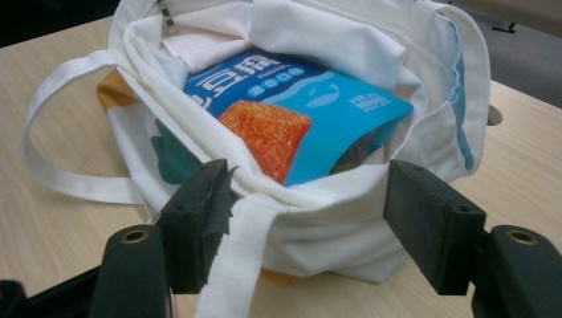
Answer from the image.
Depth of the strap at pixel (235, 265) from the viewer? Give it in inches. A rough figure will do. 5 inches
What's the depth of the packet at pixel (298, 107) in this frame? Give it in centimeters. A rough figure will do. 22 centimeters
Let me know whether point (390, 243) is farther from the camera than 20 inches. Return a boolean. false
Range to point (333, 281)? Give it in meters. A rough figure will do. 0.22 meters
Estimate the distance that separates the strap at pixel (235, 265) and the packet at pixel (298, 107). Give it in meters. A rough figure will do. 0.13 meters
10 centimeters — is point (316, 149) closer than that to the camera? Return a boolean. false
